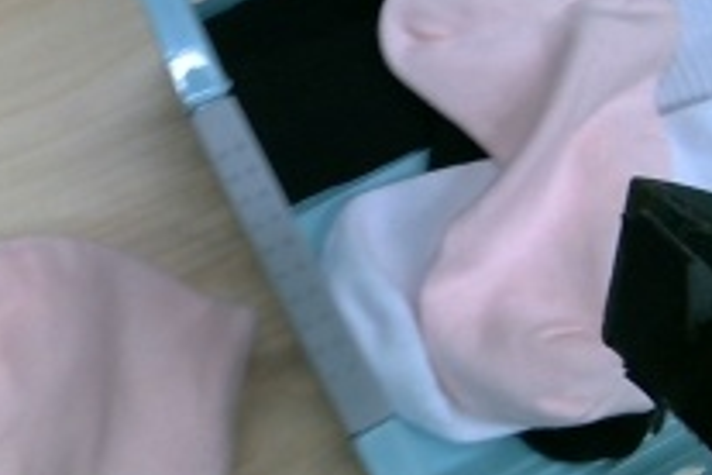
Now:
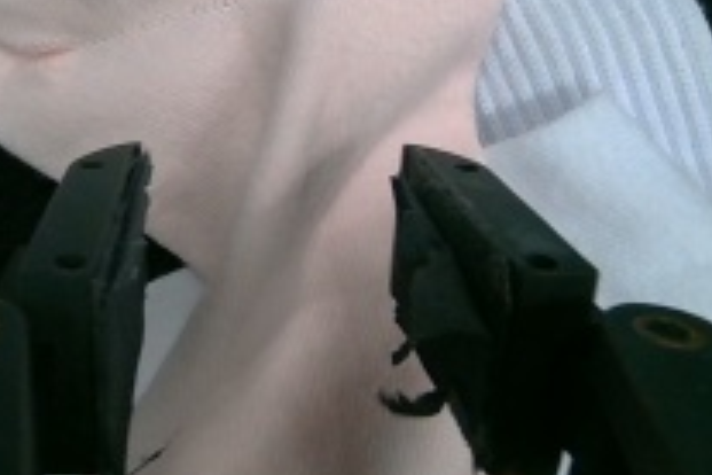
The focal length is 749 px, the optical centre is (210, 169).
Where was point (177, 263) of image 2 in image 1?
[484, 156]
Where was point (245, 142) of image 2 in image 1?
[538, 90]
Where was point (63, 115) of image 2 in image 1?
[439, 68]
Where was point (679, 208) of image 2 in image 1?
out of view
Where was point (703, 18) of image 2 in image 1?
out of view
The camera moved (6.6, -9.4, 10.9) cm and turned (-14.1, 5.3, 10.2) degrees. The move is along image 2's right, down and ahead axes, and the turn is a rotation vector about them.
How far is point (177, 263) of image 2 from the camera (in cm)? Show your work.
Match in image 1: (484, 156)
Lens distortion: small
Without the rotation = (484, 156) rotated by (14.1, -5.3, -10.2) degrees = (394, -73)
Shift in y = -73 - 263 = -336 px
Pixels from centre = -73 - 169 = -242 px
Depth = (focal length * move down - pixels from centre * move ahead) / shift = (749 * (-9.4) - (-242) * 10.9) / (-336) = (-7040.6 - (-2637.8)) / (-336) = -4402.8 / (-336) = 13.1 cm
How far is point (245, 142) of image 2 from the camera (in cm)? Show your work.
Match in image 1: (538, 90)
Lens distortion: small
Without the rotation = (538, 90) rotated by (14.1, -5.3, -10.2) degrees = (441, -152)
Shift in y = -152 - 142 = -294 px
Pixels from centre = -152 - 169 = -321 px
Depth = (focal length * move down - pixels from centre * move ahead) / shift = (749 * (-9.4) - (-321) * 10.9) / (-294) = (-7040.6 - (-3498.9)) / (-294) = -3541.7 / (-294) = 12.0 cm
